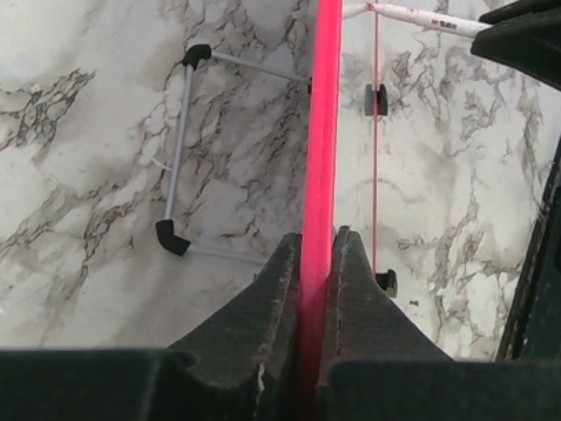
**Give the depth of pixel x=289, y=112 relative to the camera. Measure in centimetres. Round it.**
45 centimetres

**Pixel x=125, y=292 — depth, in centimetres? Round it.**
36 centimetres

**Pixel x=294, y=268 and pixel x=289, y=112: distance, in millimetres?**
348 millimetres

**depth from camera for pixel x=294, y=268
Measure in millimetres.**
115 millimetres

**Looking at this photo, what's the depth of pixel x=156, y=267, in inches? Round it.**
15 inches

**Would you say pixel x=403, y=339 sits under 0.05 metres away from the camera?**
no

